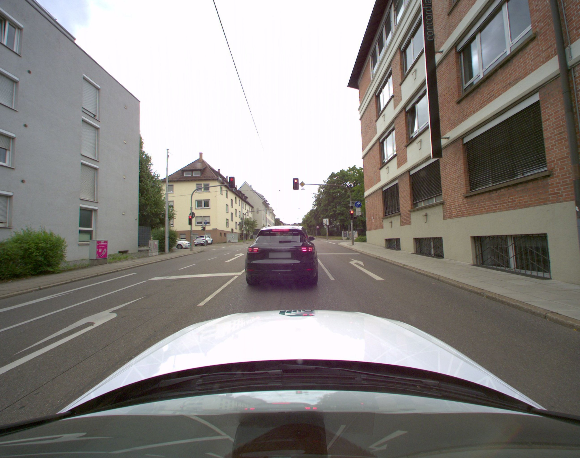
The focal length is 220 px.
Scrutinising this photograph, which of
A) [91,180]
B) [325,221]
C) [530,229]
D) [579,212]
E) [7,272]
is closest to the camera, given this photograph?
[579,212]

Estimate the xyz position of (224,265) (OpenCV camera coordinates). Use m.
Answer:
(-3.08, 1.66, 9.65)

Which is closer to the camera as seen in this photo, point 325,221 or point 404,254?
point 404,254

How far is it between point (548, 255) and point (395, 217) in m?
8.51

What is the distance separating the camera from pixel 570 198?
16.6 feet

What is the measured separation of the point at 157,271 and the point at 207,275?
3456mm

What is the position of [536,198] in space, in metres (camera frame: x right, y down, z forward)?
(6.49, -0.77, 5.81)

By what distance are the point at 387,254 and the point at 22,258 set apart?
1561cm

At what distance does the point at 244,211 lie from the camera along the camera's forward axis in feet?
188

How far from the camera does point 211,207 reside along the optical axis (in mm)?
37705

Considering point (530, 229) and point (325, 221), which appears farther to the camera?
point (325, 221)

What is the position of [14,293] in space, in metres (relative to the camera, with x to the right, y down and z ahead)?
(-8.19, 1.91, 6.37)

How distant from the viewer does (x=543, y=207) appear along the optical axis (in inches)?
222

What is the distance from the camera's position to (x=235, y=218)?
48861mm

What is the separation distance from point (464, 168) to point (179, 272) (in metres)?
11.9

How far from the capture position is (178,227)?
1480 inches

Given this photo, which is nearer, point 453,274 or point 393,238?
point 453,274

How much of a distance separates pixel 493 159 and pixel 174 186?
4159 cm

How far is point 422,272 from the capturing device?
728 centimetres

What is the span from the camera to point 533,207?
231 inches

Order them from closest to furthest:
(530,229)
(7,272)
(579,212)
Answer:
(579,212) → (530,229) → (7,272)

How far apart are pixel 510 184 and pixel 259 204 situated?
65.2 m

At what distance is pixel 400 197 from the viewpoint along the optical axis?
13.2 metres
